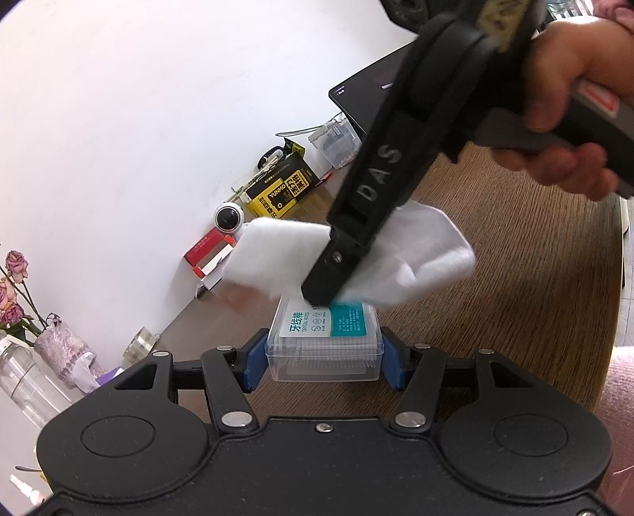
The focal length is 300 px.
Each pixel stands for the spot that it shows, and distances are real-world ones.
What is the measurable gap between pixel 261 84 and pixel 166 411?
909 millimetres

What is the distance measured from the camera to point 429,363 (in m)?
0.091

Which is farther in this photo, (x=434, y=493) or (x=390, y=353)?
(x=390, y=353)

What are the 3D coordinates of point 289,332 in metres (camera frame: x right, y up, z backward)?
(-0.017, -0.033, -0.129)

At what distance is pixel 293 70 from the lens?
2.615 ft

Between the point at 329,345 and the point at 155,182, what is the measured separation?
2.376ft

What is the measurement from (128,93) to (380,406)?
0.888 metres

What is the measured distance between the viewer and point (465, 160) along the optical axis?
277mm

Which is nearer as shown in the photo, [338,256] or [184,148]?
[338,256]

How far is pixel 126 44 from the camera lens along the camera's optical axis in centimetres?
52.8

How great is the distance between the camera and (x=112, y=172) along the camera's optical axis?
0.583m

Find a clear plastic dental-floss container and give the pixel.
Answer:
(325, 343)

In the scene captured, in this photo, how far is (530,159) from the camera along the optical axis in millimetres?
103

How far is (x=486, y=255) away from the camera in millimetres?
158

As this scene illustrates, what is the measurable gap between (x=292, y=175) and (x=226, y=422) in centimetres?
74.3

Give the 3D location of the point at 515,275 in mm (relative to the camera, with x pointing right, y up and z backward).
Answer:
(100, -8, -132)

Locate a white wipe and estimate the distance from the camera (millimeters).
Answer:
(419, 258), 123 millimeters

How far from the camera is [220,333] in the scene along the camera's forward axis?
13.84 inches

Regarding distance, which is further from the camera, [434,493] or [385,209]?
[385,209]
